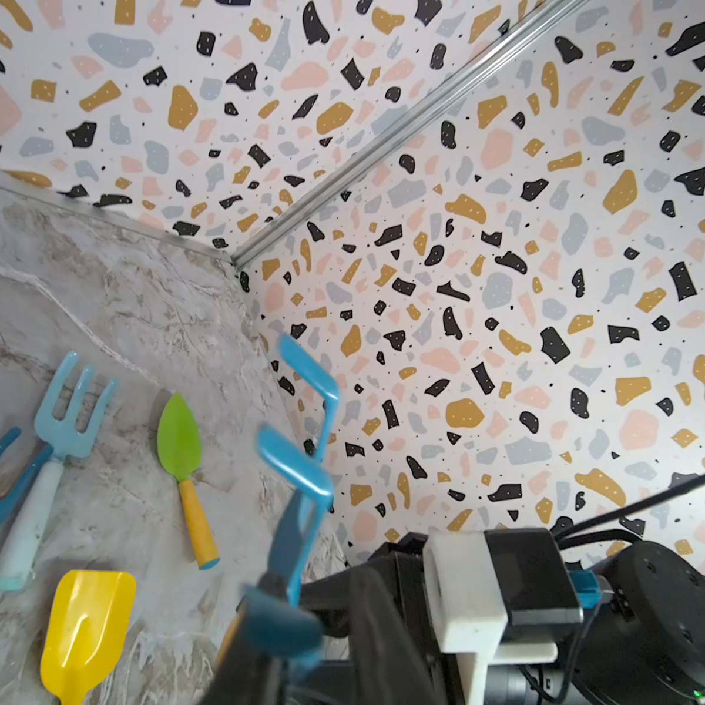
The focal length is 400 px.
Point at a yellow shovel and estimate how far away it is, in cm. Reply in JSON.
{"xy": [92, 606], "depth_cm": 35.1}
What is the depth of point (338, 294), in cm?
80.6
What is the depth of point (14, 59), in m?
0.388
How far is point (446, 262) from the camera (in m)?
0.718
